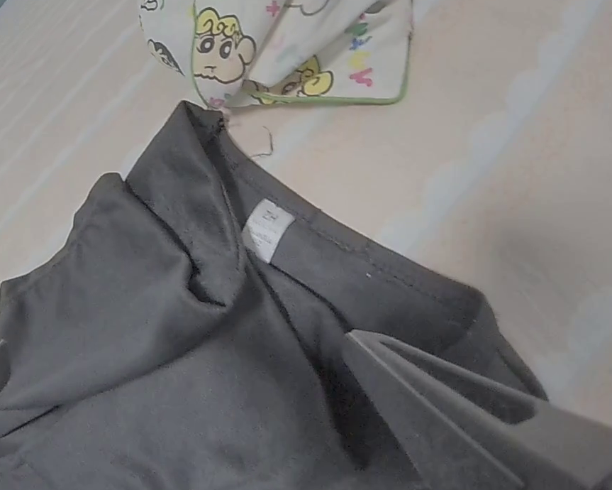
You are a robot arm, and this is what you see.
**What distance is there between pixel (435, 346) and pixel (222, 54) (millimetres)? Just the number.**
158

**What distance is there between pixel (254, 385) and pixel (251, 357) (millimetres)? Just the number.**
12

**What distance is there between pixel (267, 56) and pixel (205, 225) (millimetres)? Just the number.**
91

**How much distance separates the camera from pixel (222, 54) (millimetres)? Just the number.**
164

**Would you say pixel (254, 385) sits under 400 millimeters away from the camera?**
Yes.

**Tell me how much more distant pixel (205, 225) is than pixel (435, 346). In millimetres, please. Just the number.**
45

